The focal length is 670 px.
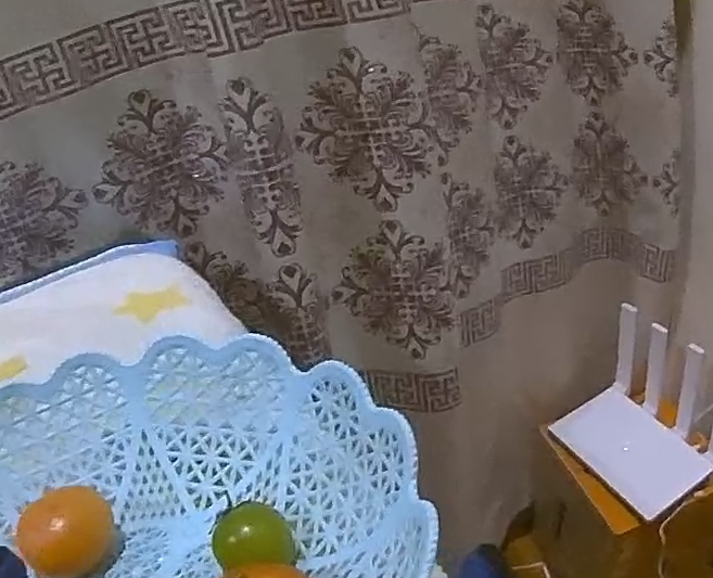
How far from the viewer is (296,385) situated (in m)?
0.258

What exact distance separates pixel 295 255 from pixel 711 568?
0.874m

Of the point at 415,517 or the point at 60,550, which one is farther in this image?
the point at 60,550

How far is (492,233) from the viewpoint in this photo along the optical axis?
0.763 meters

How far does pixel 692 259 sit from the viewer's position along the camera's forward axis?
2.781ft

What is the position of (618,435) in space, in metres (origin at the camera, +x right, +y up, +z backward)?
(0.376, -0.193, -0.881)

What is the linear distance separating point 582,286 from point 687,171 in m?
0.225

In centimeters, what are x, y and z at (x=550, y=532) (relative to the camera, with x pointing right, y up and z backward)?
(31.2, -36.3, -95.8)

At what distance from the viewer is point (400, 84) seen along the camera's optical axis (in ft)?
1.802

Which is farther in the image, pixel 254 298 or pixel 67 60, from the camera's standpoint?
pixel 254 298

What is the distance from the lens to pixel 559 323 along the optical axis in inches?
35.71

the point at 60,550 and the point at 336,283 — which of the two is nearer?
the point at 60,550

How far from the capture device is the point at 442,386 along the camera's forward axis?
0.692m

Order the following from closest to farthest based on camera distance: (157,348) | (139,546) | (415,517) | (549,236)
(415,517)
(139,546)
(157,348)
(549,236)

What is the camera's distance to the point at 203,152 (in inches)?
23.48

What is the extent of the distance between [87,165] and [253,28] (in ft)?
0.634

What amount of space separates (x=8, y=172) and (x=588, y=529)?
0.818 metres

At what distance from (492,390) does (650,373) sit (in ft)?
0.808

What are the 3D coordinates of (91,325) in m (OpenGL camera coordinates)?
(-0.167, -0.021, -0.401)

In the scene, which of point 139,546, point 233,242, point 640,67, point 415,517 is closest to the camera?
point 415,517

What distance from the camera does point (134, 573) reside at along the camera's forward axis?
0.231 m

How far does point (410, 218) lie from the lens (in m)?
0.605

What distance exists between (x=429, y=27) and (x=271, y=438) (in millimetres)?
498
